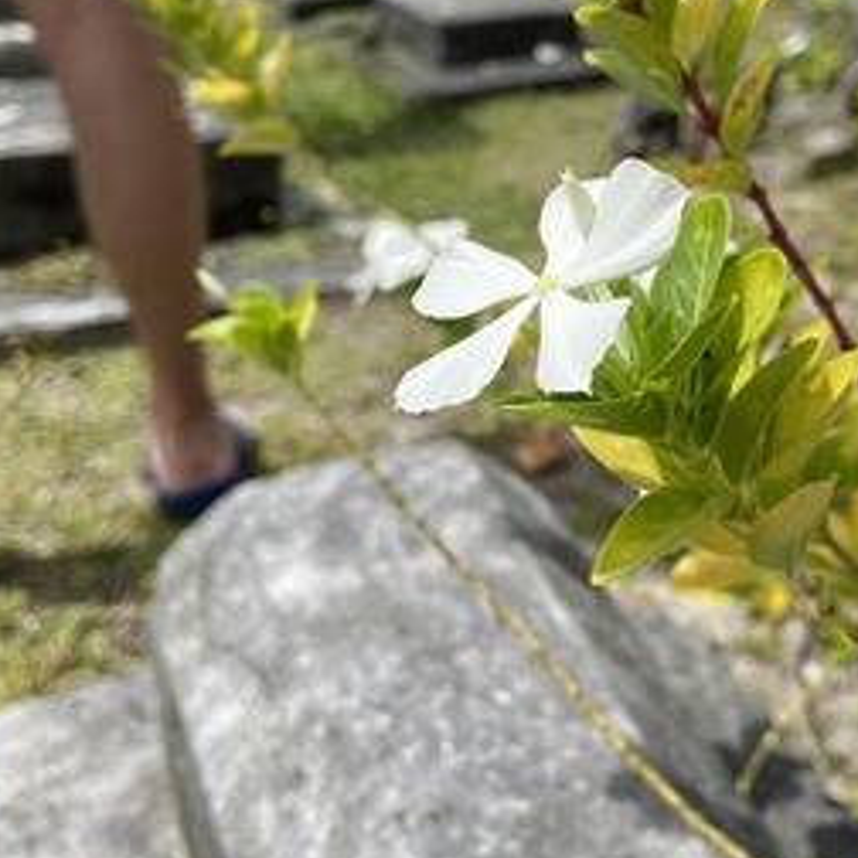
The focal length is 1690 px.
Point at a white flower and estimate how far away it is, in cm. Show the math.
Location: (573, 260)
Endpoints: (400, 406), (675, 182)
Apparent size = √((675 − 400)² + (406 − 182)²) = 355 px
True size ≈ 4.7 cm
Distance from the camera = focal length × true size / apparent size = 1690 × 4.7 / 355 = 22.4 cm
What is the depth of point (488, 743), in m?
0.360
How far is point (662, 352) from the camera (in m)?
0.236
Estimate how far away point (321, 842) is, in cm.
34.9
